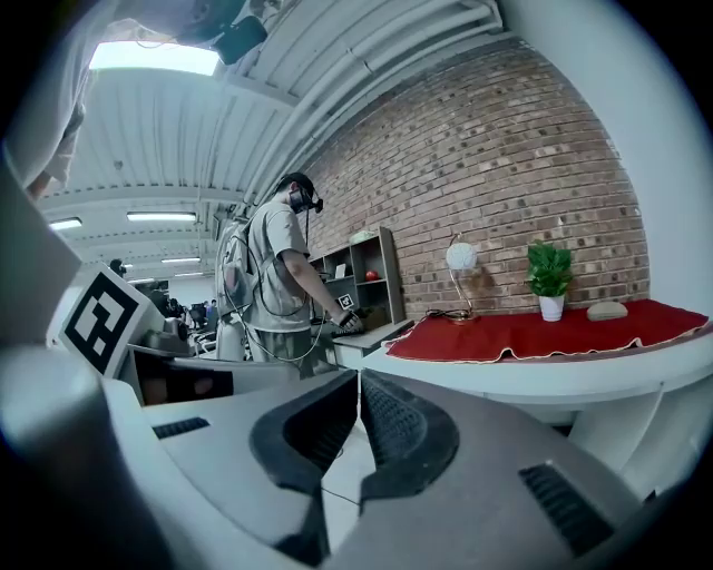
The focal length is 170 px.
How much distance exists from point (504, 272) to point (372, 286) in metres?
0.809

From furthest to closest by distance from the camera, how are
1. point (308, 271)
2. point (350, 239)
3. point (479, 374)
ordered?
1. point (350, 239)
2. point (308, 271)
3. point (479, 374)

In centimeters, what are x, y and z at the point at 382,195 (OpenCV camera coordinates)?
(16.5, -62.5, 108.9)

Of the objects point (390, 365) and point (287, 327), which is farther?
point (287, 327)

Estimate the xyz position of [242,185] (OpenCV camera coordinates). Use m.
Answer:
(-1.992, -1.694, 2.277)

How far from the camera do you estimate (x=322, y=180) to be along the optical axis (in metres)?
1.518

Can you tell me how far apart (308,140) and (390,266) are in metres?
1.596

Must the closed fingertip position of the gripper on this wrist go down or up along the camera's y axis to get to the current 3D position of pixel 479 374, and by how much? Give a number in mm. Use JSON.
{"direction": "down", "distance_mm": 152}

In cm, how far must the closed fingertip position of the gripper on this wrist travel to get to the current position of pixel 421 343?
50.5

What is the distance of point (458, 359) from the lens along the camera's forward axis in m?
0.379

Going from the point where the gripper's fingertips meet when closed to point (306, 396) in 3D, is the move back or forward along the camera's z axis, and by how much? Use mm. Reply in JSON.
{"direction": "back", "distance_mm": 41}

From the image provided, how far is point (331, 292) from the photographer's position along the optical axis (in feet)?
4.960

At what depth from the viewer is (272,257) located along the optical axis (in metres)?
0.665

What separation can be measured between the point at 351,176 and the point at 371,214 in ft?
1.409

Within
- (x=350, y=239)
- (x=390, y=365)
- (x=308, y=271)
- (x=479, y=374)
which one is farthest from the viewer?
(x=350, y=239)

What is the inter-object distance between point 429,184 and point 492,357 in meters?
0.948

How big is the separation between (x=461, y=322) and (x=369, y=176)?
1.162 m

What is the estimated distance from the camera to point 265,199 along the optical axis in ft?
7.352

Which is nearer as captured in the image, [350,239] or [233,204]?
[350,239]

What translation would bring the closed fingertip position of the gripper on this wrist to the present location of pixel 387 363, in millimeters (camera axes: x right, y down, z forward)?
(88, 178, 353)

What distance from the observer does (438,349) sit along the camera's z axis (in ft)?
1.527

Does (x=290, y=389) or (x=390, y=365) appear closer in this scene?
(x=290, y=389)

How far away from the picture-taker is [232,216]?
2731mm

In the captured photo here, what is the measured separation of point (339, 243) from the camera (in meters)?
1.423

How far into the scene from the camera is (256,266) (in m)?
0.648

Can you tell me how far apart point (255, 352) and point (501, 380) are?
899 millimetres

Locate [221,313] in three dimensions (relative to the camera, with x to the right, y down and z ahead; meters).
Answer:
(-0.583, 0.122, 0.588)
